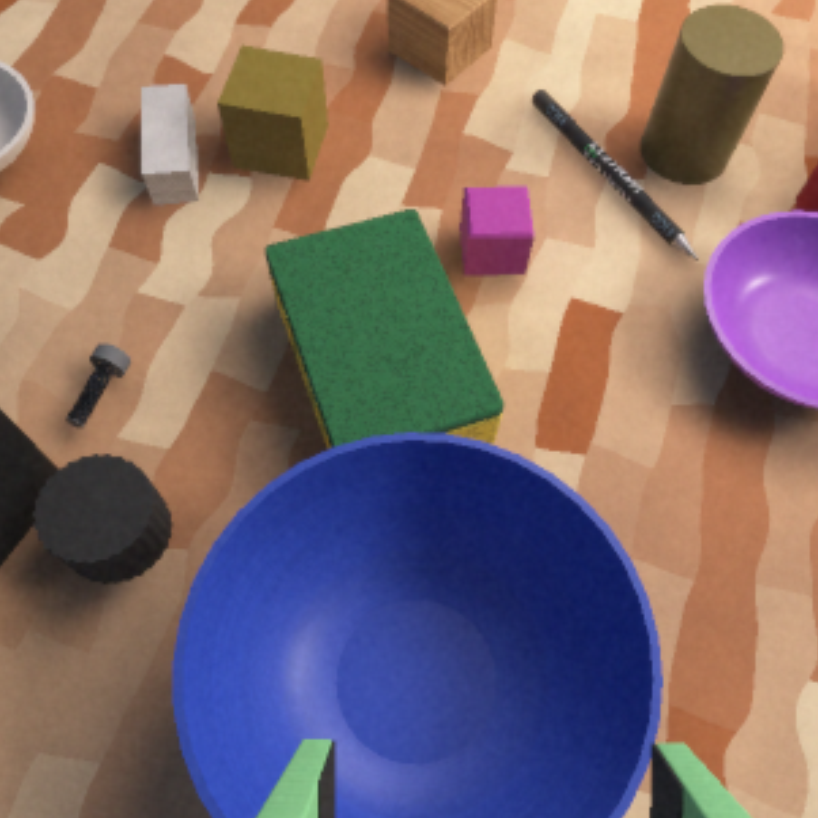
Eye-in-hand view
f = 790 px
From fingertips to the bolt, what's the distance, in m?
~0.255 meters
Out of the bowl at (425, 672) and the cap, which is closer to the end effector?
the bowl
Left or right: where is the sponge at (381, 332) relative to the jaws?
left
